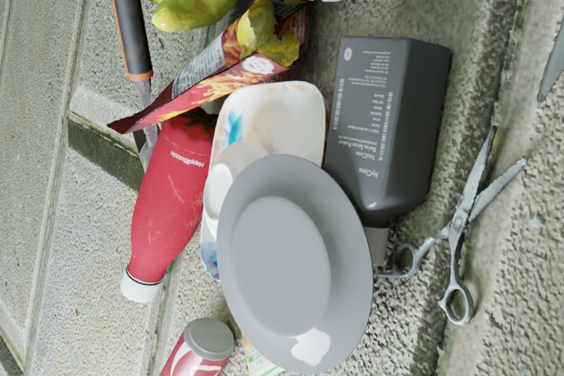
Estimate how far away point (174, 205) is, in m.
0.783
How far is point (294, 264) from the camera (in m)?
0.597
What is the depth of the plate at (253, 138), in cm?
68.1
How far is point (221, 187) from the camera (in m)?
0.667
